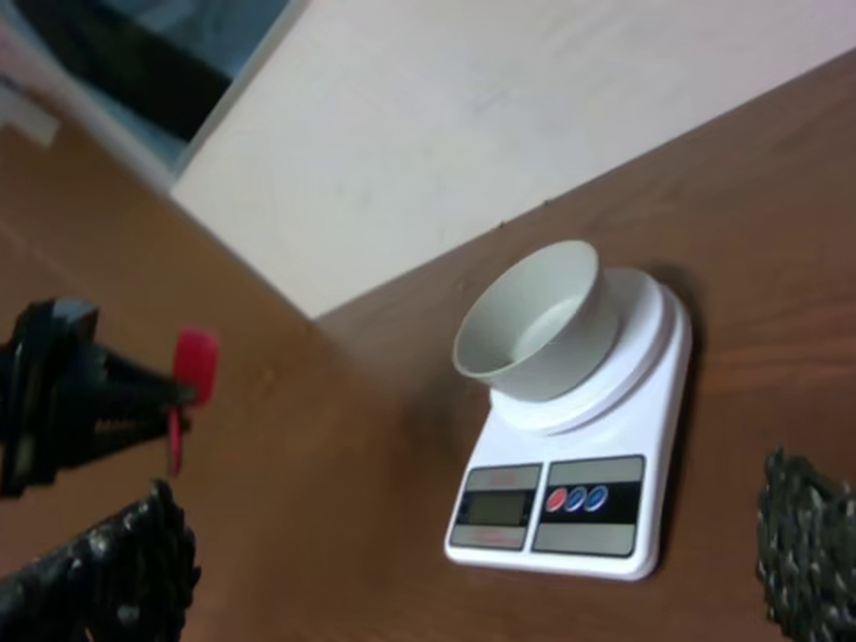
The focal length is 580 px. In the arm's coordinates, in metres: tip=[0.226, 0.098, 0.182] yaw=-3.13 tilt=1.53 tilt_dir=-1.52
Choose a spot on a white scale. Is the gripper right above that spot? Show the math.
White scale: at (559, 505)
Going straight down, the gripper lands: below the picture
Offset right in the picture ≈ -0.067 m
Offset up in the picture ≈ 0.172 m
Picture right, in the arm's axes = (cos(yaw), sin(yaw)) = (cos(-3.13), sin(-3.13)) = (-1.000, -0.012)
Picture up, in the arm's axes = (-sin(yaw), cos(yaw)) = (0.012, -1.000)
Move = offset right × picture right + offset up × picture up = -0.067 × (-1.000, -0.012) + 0.172 × (0.012, -1.000) = (0.069, -0.171) m
New position = tip + move = (0.226, 0.098) + (0.069, -0.171) = (0.295, -0.073) m
Length of the move = √(0.069² + (-0.171)²) = 0.184 m
Lined up (within 0.02 m)? 0.184 ≥ 0.02, so no
